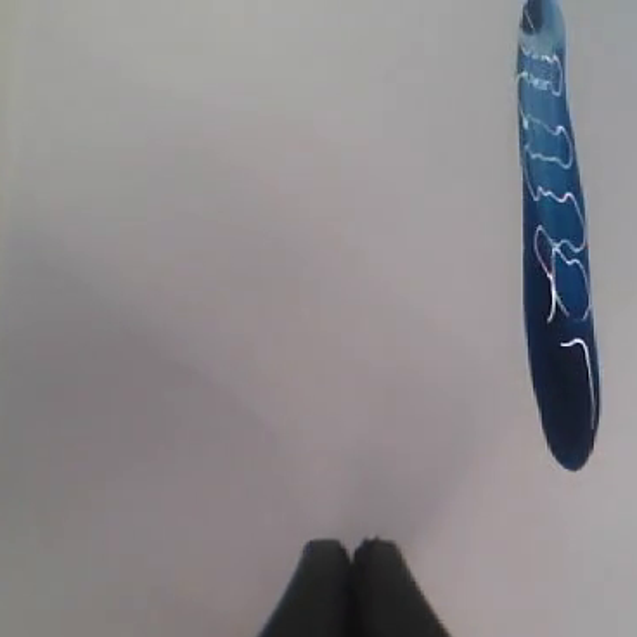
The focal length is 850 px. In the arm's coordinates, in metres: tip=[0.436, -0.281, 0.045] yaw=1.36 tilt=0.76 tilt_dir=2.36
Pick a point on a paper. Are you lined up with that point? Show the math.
Paper: at (222, 312)
Spot straight below the gripper: (295, 605)
Error right in the image ~ -0.014 m
Error up in the image ~ 0.047 m
Image right, in the arm's axes = (cos(yaw), sin(yaw)) = (cos(1.36), sin(1.36)) = (0.209, 0.978)
Image up, in the arm's axes = (-sin(yaw), cos(yaw)) = (-0.978, 0.209)
Move = error right * image right + error up * image up = -0.014 * (0.209, 0.978) + 0.047 * (-0.978, 0.209) = (-0.049, -0.004) m
Target = tip + move = (0.436, -0.281) + (-0.049, -0.004) = (0.387, -0.285) m
Length of the move = sqrt((-0.049)**2 + (-0.004)**2) = 0.049 m
Lined up (within 0.02 m)? 0.049 >= 0.02, so no
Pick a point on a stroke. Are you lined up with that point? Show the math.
Stroke: at (558, 260)
Spot straight below the gripper: (295, 605)
Error right in the image ~ 0.058 m
Error up in the image ~ 0.070 m
Image right, in the arm's axes = (cos(yaw), sin(yaw)) = (cos(1.36), sin(1.36)) = (0.209, 0.978)
Image up, in the arm's axes = (-sin(yaw), cos(yaw)) = (-0.978, 0.209)
Move = error right * image right + error up * image up = 0.058 * (0.209, 0.978) + 0.070 * (-0.978, 0.209) = (-0.056, 0.071) m
Target = tip + move = (0.436, -0.281) + (-0.056, 0.071) = (0.380, -0.210) m
Length of the move = sqrt((-0.056)**2 + 0.071**2) = 0.090 m
Lined up (within 0.02 m)? 0.090 >= 0.02, so no
